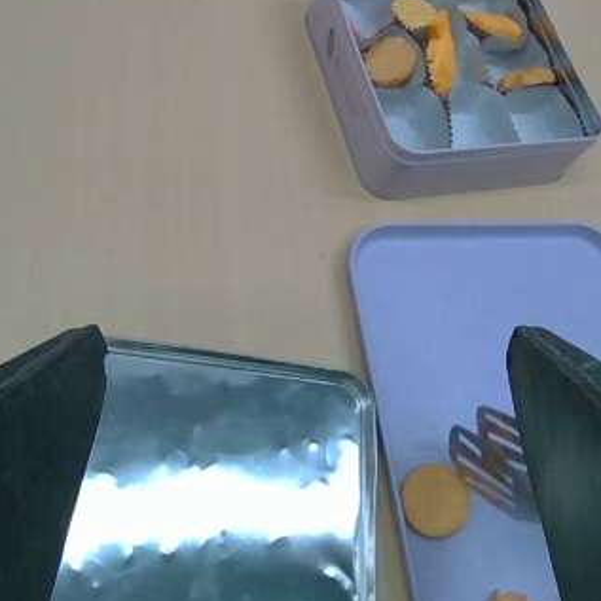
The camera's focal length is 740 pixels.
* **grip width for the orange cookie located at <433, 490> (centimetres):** 4
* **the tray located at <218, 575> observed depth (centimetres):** 38
